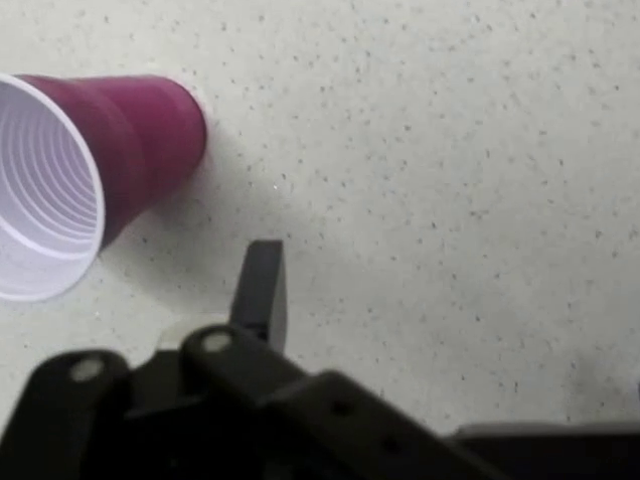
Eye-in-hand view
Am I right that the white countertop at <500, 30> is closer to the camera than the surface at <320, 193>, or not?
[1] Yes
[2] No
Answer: 1
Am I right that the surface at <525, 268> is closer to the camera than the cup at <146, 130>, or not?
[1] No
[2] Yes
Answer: 1
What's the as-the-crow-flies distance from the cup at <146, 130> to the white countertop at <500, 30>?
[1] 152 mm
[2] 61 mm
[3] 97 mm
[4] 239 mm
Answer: 1
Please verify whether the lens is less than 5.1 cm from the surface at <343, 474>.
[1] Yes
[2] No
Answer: 2
